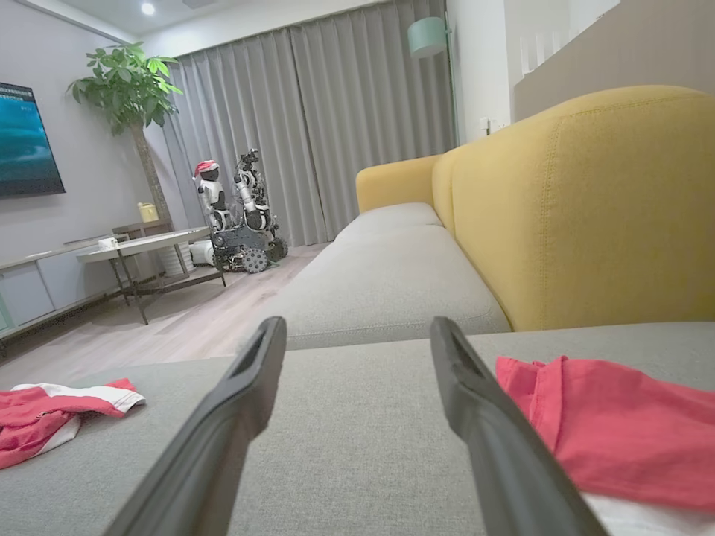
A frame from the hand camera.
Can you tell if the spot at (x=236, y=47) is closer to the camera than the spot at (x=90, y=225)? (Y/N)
N

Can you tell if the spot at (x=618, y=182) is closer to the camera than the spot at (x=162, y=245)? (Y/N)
Y

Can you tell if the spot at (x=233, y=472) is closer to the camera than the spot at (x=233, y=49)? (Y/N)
Y

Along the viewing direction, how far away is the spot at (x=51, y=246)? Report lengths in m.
2.50 m from the camera.

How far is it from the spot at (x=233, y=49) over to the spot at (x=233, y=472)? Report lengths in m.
Approximately 4.36 m.

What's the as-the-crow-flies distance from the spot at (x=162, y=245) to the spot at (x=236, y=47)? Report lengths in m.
~2.45 m

